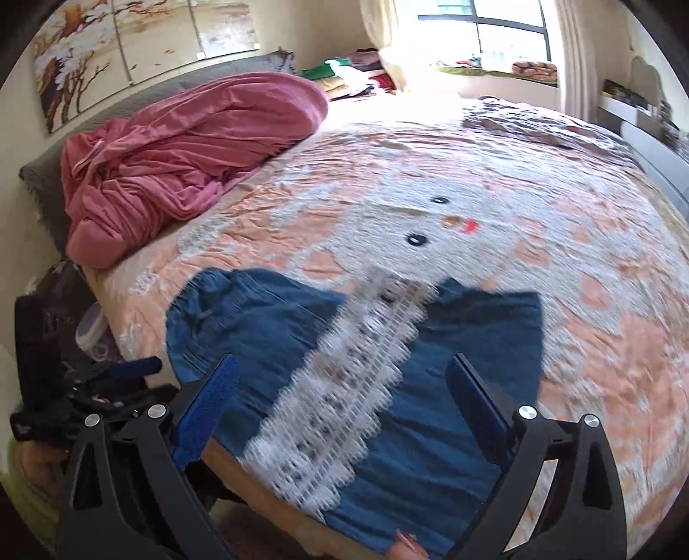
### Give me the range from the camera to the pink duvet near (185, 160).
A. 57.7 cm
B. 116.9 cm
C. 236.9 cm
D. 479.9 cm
A. 57.7 cm

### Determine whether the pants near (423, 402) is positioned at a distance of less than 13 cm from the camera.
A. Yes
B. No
B. No

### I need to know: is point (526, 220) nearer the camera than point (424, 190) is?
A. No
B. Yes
B. Yes

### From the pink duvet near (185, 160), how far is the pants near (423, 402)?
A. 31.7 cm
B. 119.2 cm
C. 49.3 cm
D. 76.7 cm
D. 76.7 cm

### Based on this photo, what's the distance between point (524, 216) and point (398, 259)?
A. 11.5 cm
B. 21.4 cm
B. 21.4 cm

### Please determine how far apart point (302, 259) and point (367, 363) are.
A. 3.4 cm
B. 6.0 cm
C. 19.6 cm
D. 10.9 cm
C. 19.6 cm

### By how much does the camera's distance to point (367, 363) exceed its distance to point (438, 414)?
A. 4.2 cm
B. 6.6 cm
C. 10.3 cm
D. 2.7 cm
D. 2.7 cm

